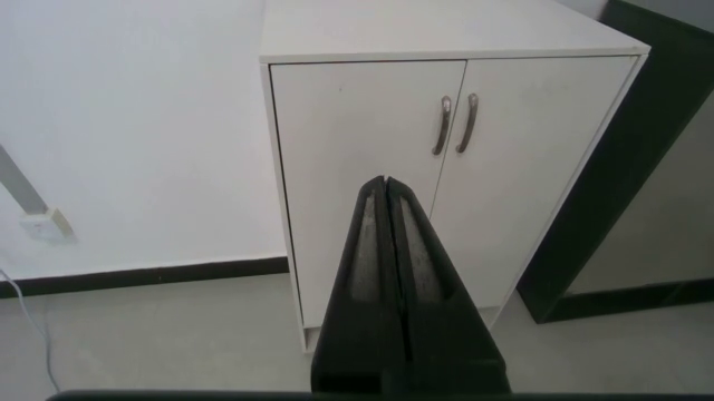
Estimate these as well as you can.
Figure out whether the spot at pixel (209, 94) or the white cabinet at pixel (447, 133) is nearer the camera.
white cabinet at pixel (447, 133)
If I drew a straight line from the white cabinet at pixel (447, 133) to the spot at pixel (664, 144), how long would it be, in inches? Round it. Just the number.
16
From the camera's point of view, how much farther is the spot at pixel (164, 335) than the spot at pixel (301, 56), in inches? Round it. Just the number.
22
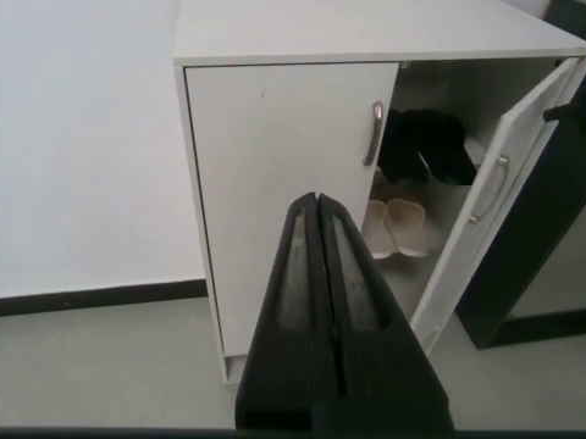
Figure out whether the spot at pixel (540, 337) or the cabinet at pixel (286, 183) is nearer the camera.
cabinet at pixel (286, 183)
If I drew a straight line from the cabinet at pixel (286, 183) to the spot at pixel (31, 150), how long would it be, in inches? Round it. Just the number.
21
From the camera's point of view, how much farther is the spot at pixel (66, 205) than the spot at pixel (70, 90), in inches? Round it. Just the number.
6
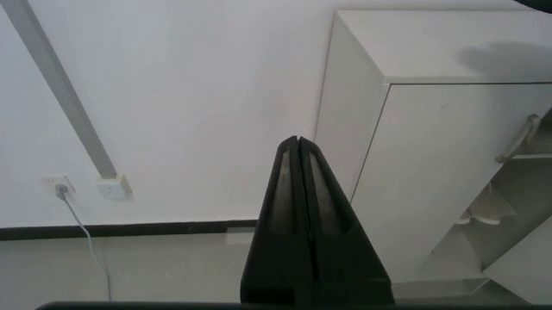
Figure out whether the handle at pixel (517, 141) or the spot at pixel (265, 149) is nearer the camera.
handle at pixel (517, 141)
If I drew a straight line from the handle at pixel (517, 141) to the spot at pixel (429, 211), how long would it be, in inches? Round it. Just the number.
7
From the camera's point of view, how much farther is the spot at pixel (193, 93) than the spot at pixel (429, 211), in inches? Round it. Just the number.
4
